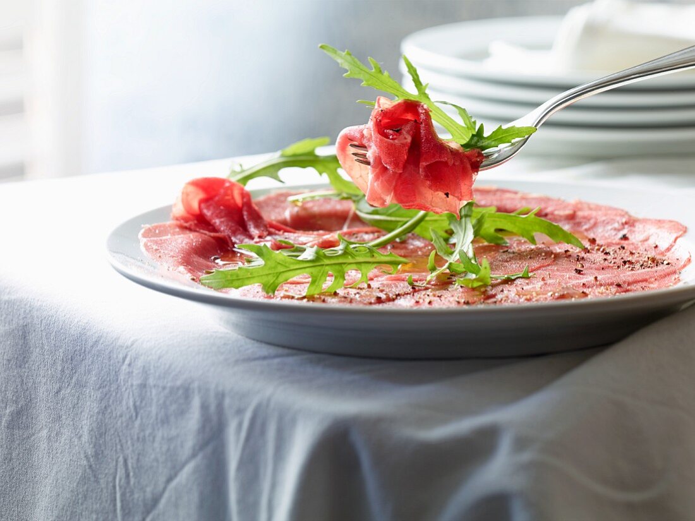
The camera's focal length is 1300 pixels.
Input: What's the camera depth reading for the arugula leaf at x=421, y=96? Tell me briefly.
Output: It's 18.7 in away.
